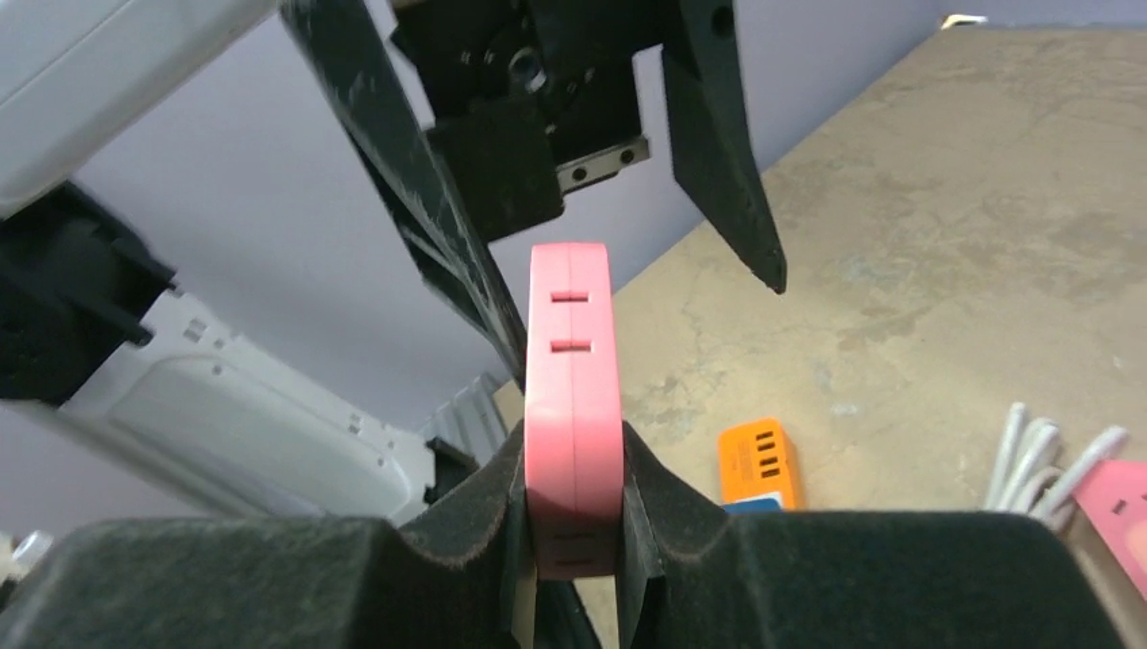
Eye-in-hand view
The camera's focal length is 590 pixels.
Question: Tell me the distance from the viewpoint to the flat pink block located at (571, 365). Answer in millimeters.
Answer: approx. 104 mm

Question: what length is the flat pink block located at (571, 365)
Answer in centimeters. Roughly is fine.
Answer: approx. 7 cm

